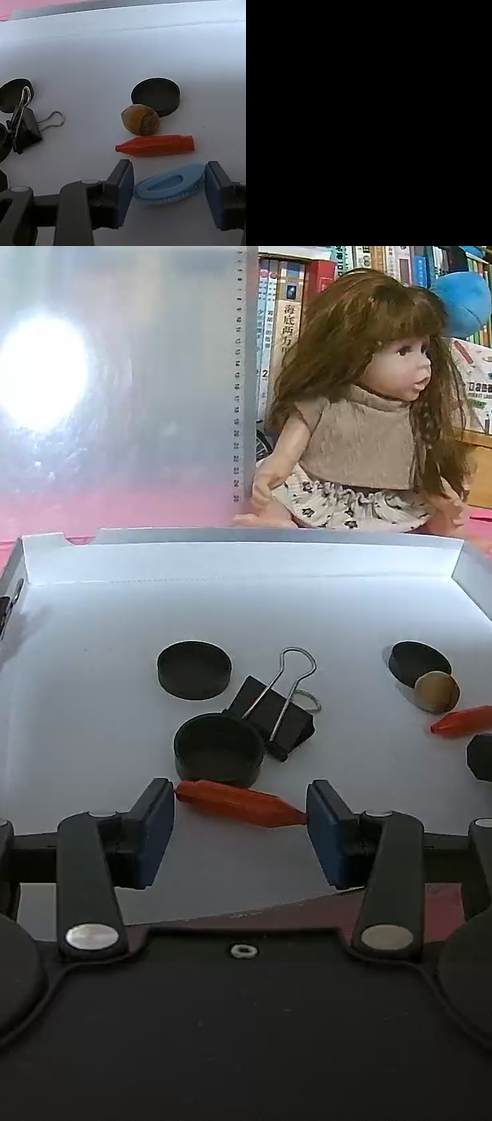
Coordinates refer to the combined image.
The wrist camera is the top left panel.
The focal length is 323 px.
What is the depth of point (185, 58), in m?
0.253
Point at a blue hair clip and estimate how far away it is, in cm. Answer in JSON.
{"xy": [167, 187], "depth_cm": 16.1}
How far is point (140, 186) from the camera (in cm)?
16.2
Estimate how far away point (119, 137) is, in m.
0.200
